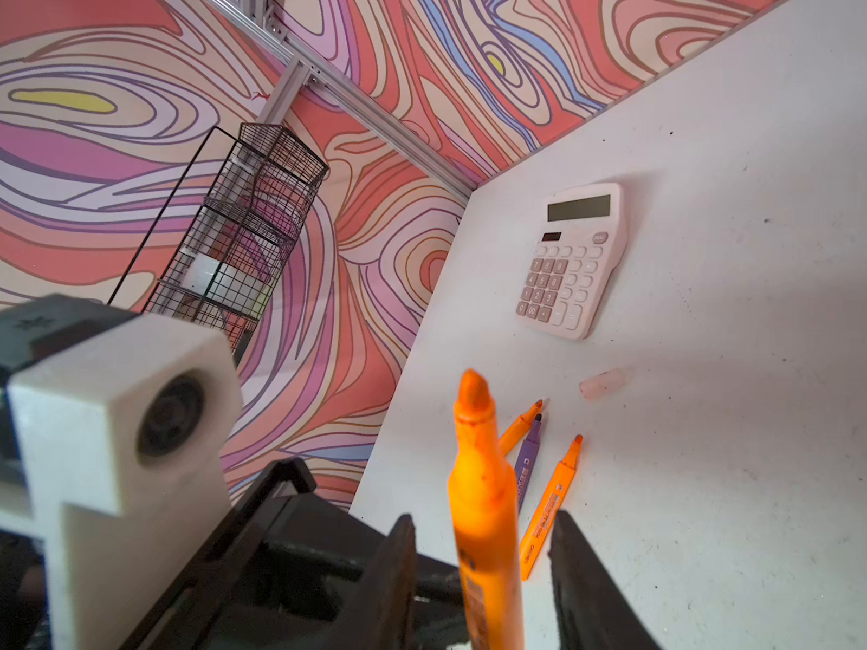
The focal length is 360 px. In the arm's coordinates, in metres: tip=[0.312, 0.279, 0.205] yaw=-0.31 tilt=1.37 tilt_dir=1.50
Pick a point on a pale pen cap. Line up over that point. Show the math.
Pale pen cap: at (605, 382)
Where the gripper would land: (764, 614)
Gap right in the image ≈ -0.039 m
Gap up in the image ≈ 0.150 m
Image right, in the arm's axes = (cos(yaw), sin(yaw)) = (cos(-0.31), sin(-0.31)) = (0.952, -0.305)
Image up, in the arm's axes = (-sin(yaw), cos(yaw)) = (0.305, 0.952)
Move = gap right · image right + gap up · image up = -0.039 · (0.952, -0.305) + 0.150 · (0.305, 0.952) = (0.009, 0.155) m
New position = tip + move = (0.312, 0.279) + (0.009, 0.155) = (0.321, 0.434) m
Length of the move = √(0.009² + 0.155²) = 0.155 m
Lined up already (within 0.02 m)? 0.155 ≥ 0.02, so no
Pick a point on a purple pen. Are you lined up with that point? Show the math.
Purple pen: at (526, 461)
Where the gripper would land: (764, 614)
Gap right in the image ≈ -0.136 m
Gap up in the image ≈ 0.123 m
Image right, in the arm's axes = (cos(yaw), sin(yaw)) = (cos(-0.31), sin(-0.31)) = (0.952, -0.305)
Image up, in the arm's axes = (-sin(yaw), cos(yaw)) = (0.305, 0.952)
Move = gap right · image right + gap up · image up = -0.136 · (0.952, -0.305) + 0.123 · (0.305, 0.952) = (-0.092, 0.159) m
New position = tip + move = (0.312, 0.279) + (-0.092, 0.159) = (0.220, 0.438) m
Length of the move = √((-0.092)² + 0.159²) = 0.184 m
Lined up (within 0.02 m)? 0.184 ≥ 0.02, so no
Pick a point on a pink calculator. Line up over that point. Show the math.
Pink calculator: at (574, 259)
Where the gripper would land: (764, 614)
Gap right in the image ≈ -0.023 m
Gap up in the image ≈ 0.280 m
Image right, in the arm's axes = (cos(yaw), sin(yaw)) = (cos(-0.31), sin(-0.31)) = (0.952, -0.305)
Image up, in the arm's axes = (-sin(yaw), cos(yaw)) = (0.305, 0.952)
Move = gap right · image right + gap up · image up = -0.023 · (0.952, -0.305) + 0.280 · (0.305, 0.952) = (0.064, 0.274) m
New position = tip + move = (0.312, 0.279) + (0.064, 0.274) = (0.376, 0.553) m
Length of the move = √(0.064² + 0.274²) = 0.281 m
Lined up already (within 0.02 m)? 0.281 ≥ 0.02, so no
